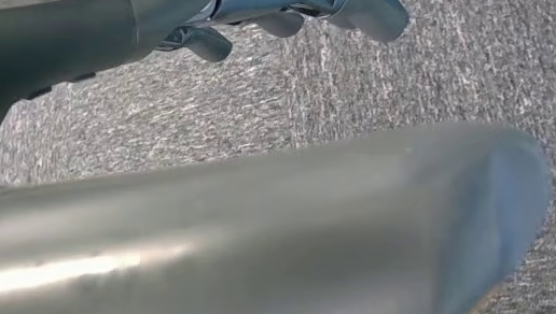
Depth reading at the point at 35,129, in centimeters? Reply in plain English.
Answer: The depth at the point at 35,129 is 77.1 cm.
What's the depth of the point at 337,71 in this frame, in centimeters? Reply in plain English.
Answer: The point at 337,71 lies at roughly 60.0 cm from the camera.
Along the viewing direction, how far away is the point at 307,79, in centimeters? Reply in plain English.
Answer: The estimated depth of the point at 307,79 from the camera is 61.3 cm.
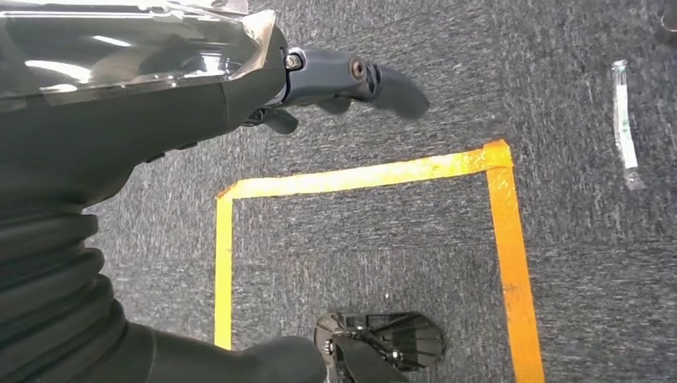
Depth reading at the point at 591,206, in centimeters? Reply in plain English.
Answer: The depth at the point at 591,206 is 38.2 cm.
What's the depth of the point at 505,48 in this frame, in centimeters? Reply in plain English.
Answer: The point at 505,48 lies at roughly 44.1 cm from the camera.
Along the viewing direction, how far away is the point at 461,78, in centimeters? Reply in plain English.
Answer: The estimated depth of the point at 461,78 from the camera is 45.3 cm.
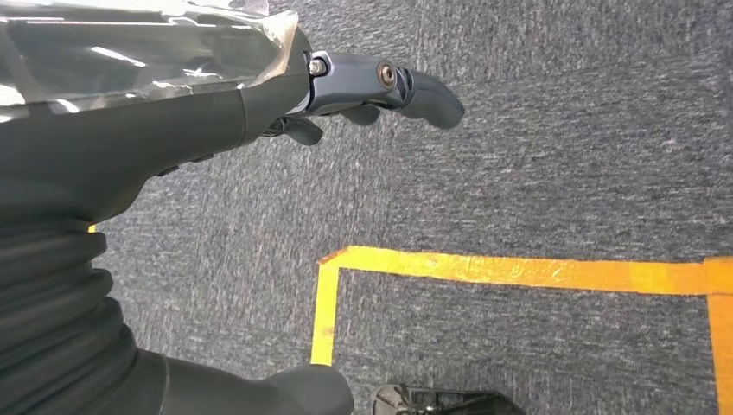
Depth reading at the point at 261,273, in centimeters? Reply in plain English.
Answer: The depth at the point at 261,273 is 61.8 cm.
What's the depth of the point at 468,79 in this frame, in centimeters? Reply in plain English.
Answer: The point at 468,79 lies at roughly 57.7 cm from the camera.
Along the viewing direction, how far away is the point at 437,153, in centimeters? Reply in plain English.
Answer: The estimated depth of the point at 437,153 from the camera is 56.6 cm.
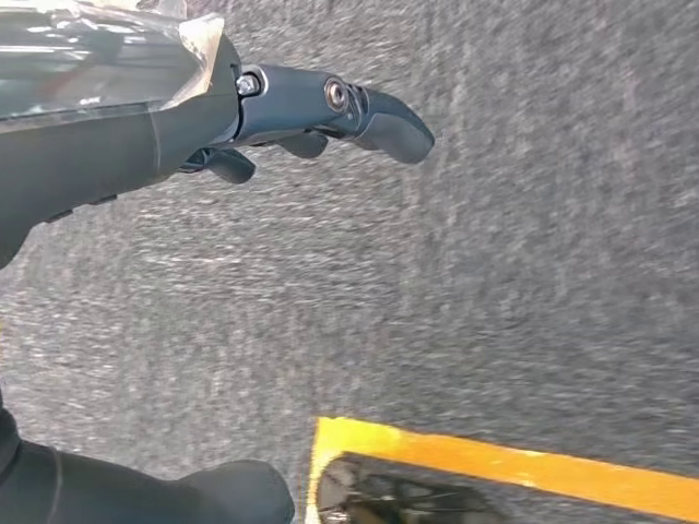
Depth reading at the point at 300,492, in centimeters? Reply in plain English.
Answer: The depth at the point at 300,492 is 53.5 cm.
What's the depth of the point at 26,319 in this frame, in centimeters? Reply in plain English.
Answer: The point at 26,319 lies at roughly 67.4 cm from the camera.
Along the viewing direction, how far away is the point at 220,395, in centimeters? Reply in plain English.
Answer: The estimated depth of the point at 220,395 from the camera is 57.9 cm.
